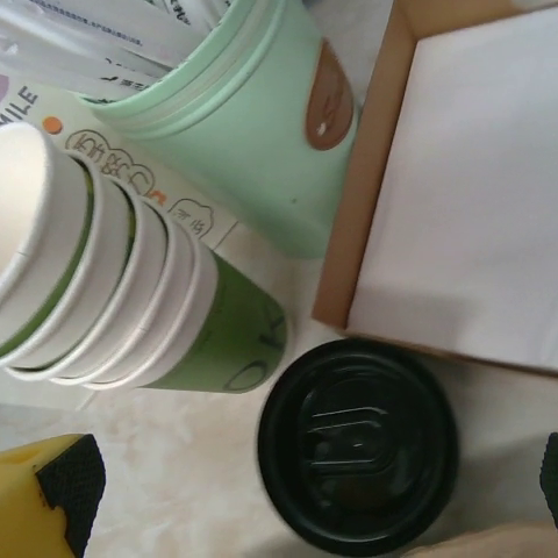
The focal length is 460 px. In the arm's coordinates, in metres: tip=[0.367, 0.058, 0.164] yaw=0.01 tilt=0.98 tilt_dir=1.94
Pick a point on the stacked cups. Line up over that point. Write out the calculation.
Stacked cups: pixel (88, 279)
Where the gripper would land: (451, 475)
Error right in the picture ≈ -0.092 m
Error up in the picture ≈ 0.062 m
Picture right, in the arm's axes = (cos(yaw), sin(yaw)) = (cos(0.01), sin(0.01)) = (1.000, 0.010)
Picture up, in the arm's axes = (-sin(yaw), cos(yaw)) = (-0.010, 1.000)
Move = error right × picture right + error up × picture up = -0.092 × (1.000, 0.010) + 0.062 × (-0.010, 1.000) = (-0.093, 0.061) m
New position = tip + move = (0.367, 0.058) + (-0.093, 0.061) = (0.274, 0.119) m
Length of the move = √((-0.093)² + 0.061²) = 0.111 m
Already lined up (within 0.02 m)? 0.111 ≥ 0.02, so no
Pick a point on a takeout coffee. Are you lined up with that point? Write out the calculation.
Takeout coffee: pixel (356, 442)
Where the gripper would land: (451, 475)
Error right in the picture ≈ -0.044 m
Error up in the picture ≈ 0.016 m
Picture right, in the arm's axes = (cos(yaw), sin(yaw)) = (cos(0.01), sin(0.01)) = (1.000, 0.010)
Picture up, in the arm's axes = (-sin(yaw), cos(yaw)) = (-0.010, 1.000)
Move = error right × picture right + error up × picture up = -0.044 × (1.000, 0.010) + 0.016 × (-0.010, 1.000) = (-0.044, 0.016) m
New position = tip + move = (0.367, 0.058) + (-0.044, 0.016) = (0.323, 0.074) m
Length of the move = √((-0.044)² + 0.016²) = 0.047 m
Lined up (within 0.02 m)? 0.047 ≥ 0.02, so no
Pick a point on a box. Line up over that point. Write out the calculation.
Box: pixel (362, 174)
Where the gripper would land: (451, 475)
Error right in the picture ≈ -0.028 m
Error up in the picture ≈ 0.155 m
Picture right, in the arm's axes = (cos(yaw), sin(yaw)) = (cos(0.01), sin(0.01)) = (1.000, 0.010)
Picture up, in the arm's axes = (-sin(yaw), cos(yaw)) = (-0.010, 1.000)
Move = error right × picture right + error up × picture up = -0.028 × (1.000, 0.010) + 0.155 × (-0.010, 1.000) = (-0.030, 0.155) m
New position = tip + move = (0.367, 0.058) + (-0.030, 0.155) = (0.337, 0.213) m
Length of the move = √((-0.030)² + 0.155²) = 0.158 m
Already lined up (within 0.02 m)? 0.158 ≥ 0.02, so no
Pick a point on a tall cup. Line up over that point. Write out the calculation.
Tall cup: pixel (263, 128)
Where the gripper would land: (451, 475)
Error right in the picture ≈ -0.048 m
Error up in the picture ≈ 0.141 m
Picture right, in the arm's axes = (cos(yaw), sin(yaw)) = (cos(0.01), sin(0.01)) = (1.000, 0.010)
Picture up, in the arm's axes = (-sin(yaw), cos(yaw)) = (-0.010, 1.000)
Move = error right × picture right + error up × picture up = -0.048 × (1.000, 0.010) + 0.141 × (-0.010, 1.000) = (-0.049, 0.141) m
New position = tip + move = (0.367, 0.058) + (-0.049, 0.141) = (0.318, 0.199) m
Length of the move = √((-0.049)² + 0.141²) = 0.149 m
Already lined up (within 0.02 m)? 0.149 ≥ 0.02, so no
